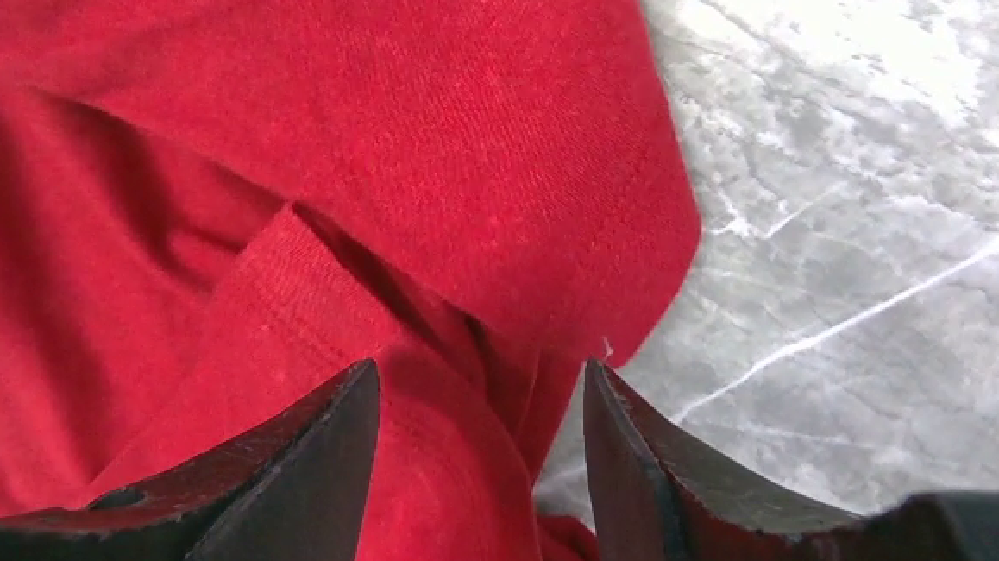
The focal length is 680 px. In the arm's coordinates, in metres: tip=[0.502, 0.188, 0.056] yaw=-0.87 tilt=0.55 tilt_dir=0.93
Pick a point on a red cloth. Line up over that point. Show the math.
Red cloth: at (271, 133)
Spot straight below the gripper: (496, 331)
Error right in the picture: about -0.057 m
Error up in the picture: about 0.048 m
Picture right, in the arm's axes = (cos(yaw), sin(yaw)) = (cos(-0.87), sin(-0.87)) = (0.645, -0.764)
Picture up, in the arm's axes = (-sin(yaw), cos(yaw)) = (0.764, 0.645)
Move = error right * picture right + error up * picture up = -0.057 * (0.645, -0.764) + 0.048 * (0.764, 0.645) = (0.000, 0.075) m
Target = tip + move = (0.502, 0.188) + (0.000, 0.075) = (0.502, 0.263) m
Length of the move = sqrt(0.000^2 + 0.075^2) = 0.075 m
Lined up before moving (within 0.02 m)? 0.075 >= 0.02, so no
